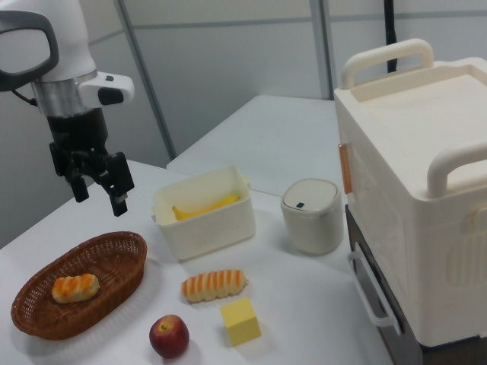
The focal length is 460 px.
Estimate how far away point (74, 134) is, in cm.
63.7
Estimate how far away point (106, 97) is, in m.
0.63
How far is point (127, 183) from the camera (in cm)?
68.1
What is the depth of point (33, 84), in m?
0.61
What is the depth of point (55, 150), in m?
0.71
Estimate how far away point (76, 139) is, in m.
0.64
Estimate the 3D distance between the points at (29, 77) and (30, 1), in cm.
8.8
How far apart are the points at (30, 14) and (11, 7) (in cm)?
2.0
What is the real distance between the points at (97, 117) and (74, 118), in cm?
3.3
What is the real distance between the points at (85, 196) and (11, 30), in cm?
31.7
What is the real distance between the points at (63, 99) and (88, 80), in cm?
4.2
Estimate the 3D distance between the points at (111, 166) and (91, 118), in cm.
7.2
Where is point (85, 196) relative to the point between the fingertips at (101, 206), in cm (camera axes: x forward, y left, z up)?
2.4, 3.4, 1.5
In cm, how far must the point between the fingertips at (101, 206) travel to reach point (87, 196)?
4.4
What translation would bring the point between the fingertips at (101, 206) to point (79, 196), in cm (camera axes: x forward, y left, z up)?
1.4, 4.0, 1.5
